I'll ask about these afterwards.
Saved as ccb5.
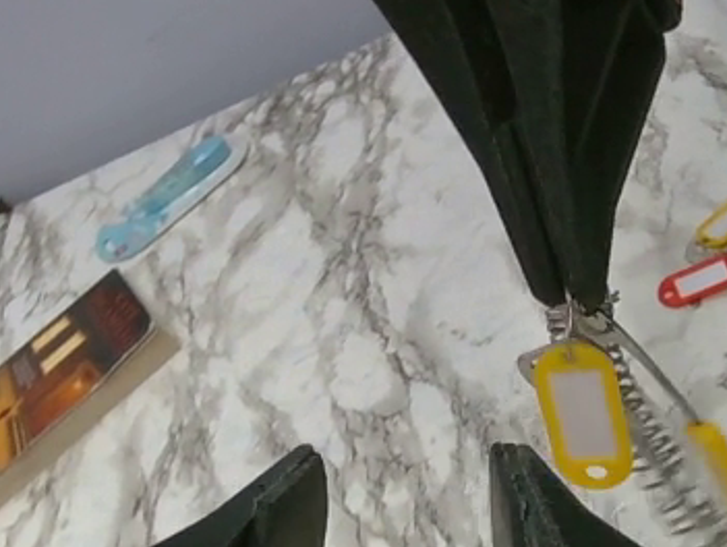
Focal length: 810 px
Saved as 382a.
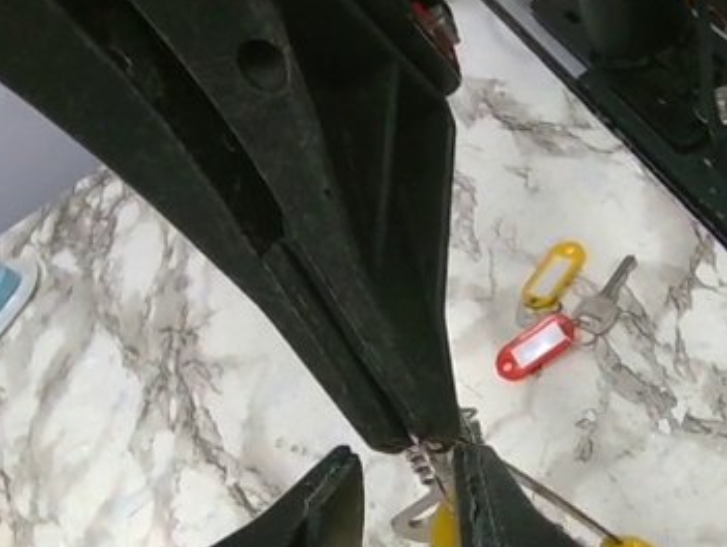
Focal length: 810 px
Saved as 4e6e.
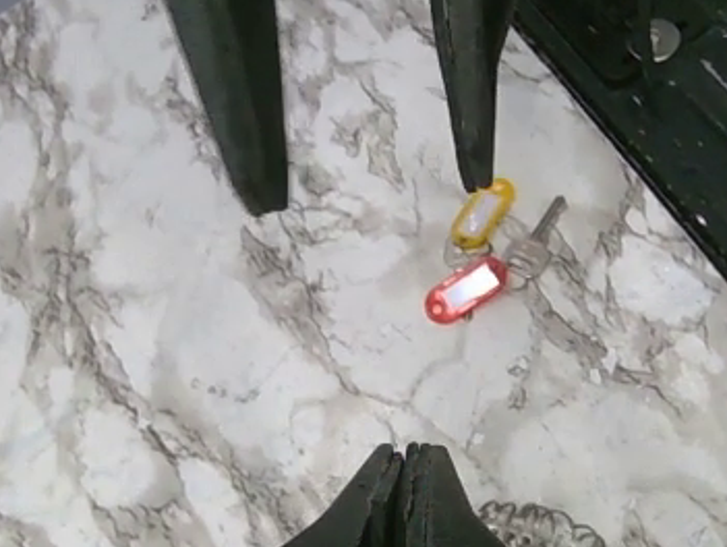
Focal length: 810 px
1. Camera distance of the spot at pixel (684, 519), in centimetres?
35.6 cm.
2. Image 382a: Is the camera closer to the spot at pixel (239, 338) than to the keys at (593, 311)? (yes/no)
No.
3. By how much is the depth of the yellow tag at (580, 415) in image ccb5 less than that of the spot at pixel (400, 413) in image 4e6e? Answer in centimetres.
21.4 cm.
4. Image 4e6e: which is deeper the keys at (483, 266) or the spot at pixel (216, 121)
The keys at (483, 266).
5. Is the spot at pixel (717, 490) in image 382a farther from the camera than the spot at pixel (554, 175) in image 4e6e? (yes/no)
No.
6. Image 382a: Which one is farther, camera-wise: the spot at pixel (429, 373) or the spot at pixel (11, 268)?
The spot at pixel (11, 268).
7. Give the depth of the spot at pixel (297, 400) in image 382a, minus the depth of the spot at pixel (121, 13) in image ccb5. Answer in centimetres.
-31.5 cm.
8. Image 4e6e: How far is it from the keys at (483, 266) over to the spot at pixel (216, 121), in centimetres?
31.1 cm.
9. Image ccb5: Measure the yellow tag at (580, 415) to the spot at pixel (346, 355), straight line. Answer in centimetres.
34.7 cm.
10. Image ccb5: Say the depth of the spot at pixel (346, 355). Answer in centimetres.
54.8 cm.
